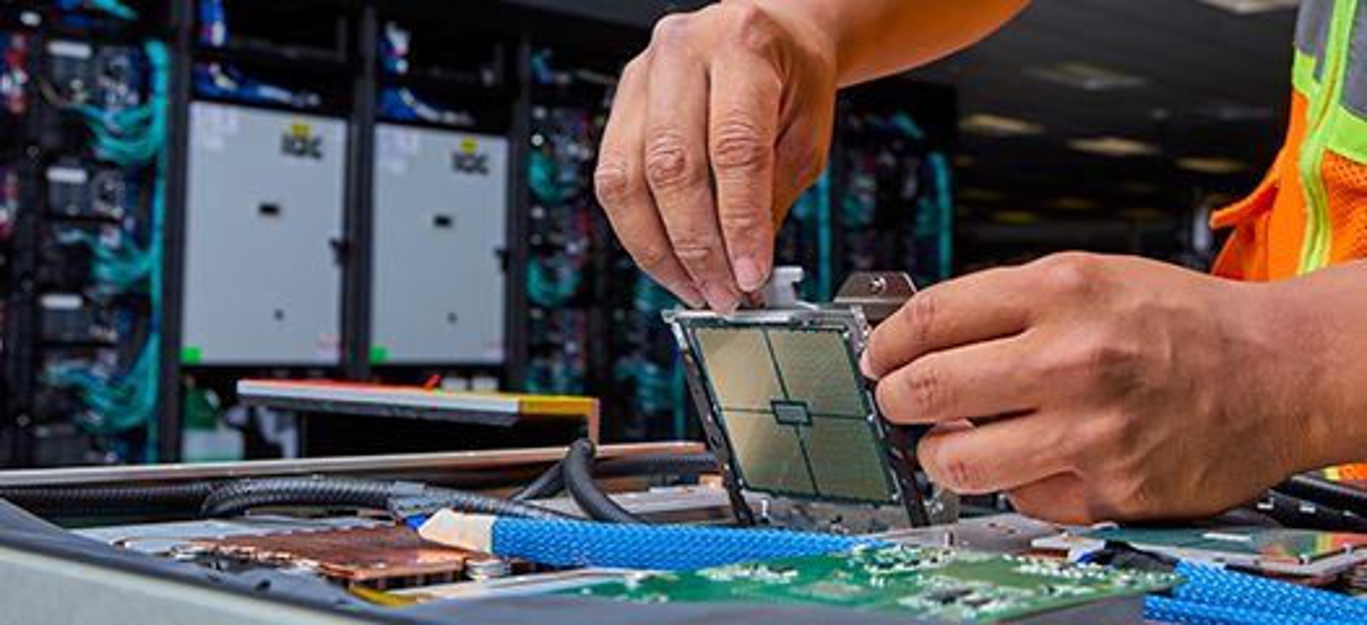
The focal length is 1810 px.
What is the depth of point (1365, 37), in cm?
81.3
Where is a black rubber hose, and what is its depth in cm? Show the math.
Location: (360, 496)
Edges: (214, 490), (579, 519)
Span in pixels = sqrt((579 - 214)^2 + (519 - 490)^2) = 366 px
Physical span: about 14.4 cm
Distance from the camera = focal length * physical span / span in pixels = 1810 * 14.4 / 366 = 71.2 cm
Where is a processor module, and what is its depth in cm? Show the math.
Location: (798, 397)
Edges: (738, 311), (910, 524)
Span in pixels = sqrt((910 - 738)^2 + (524 - 311)^2) = 274 px
Physical span: about 10.7 cm
Distance from the camera = focal length * physical span / span in pixels = 1810 * 10.7 / 274 = 70.7 cm
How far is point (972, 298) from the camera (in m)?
0.571
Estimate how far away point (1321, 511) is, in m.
0.730
